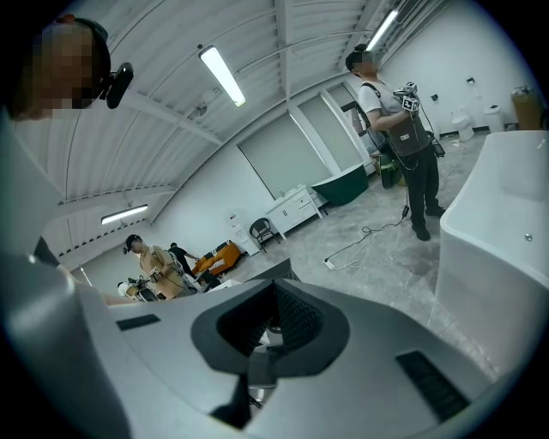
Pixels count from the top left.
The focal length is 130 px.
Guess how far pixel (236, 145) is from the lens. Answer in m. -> 3.019 m.
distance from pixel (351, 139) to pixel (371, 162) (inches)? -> 31.1 in.
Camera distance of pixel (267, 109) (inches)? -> 97.8 in.
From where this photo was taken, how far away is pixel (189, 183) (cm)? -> 328.7 cm.
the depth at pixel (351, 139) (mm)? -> 2796 mm.
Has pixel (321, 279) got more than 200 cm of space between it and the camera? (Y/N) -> N.
